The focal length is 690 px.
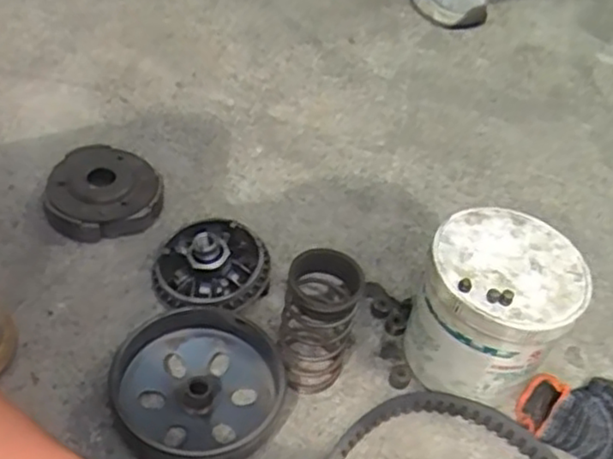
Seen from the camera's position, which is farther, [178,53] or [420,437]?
[178,53]

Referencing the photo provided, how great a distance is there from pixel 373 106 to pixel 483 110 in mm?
134

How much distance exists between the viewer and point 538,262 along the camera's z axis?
53.1cm

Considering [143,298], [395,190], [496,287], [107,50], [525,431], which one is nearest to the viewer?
[496,287]

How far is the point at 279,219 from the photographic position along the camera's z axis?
27.42 inches

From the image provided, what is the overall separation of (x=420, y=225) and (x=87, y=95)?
40.4cm

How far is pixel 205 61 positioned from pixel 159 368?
436 millimetres

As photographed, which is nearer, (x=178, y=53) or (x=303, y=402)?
(x=303, y=402)

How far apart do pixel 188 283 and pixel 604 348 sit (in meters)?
0.38

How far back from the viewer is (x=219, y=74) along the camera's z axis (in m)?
0.84

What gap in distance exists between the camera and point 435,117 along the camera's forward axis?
836 mm

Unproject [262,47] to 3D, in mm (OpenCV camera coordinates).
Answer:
(-56, -232, 877)

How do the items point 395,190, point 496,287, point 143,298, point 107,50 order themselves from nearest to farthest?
point 496,287, point 143,298, point 395,190, point 107,50

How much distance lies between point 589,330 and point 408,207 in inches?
8.31

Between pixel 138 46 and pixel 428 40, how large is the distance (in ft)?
1.26

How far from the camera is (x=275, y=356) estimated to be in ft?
1.81

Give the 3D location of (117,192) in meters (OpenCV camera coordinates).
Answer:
(-0.178, -0.035, 0.649)

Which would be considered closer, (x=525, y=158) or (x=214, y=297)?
(x=214, y=297)

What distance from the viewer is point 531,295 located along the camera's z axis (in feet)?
1.67

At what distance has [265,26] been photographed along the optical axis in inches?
35.88

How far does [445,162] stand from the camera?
0.78m

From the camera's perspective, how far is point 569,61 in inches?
37.27

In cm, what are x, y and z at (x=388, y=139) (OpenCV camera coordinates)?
(9.5, -10.5, 80.5)
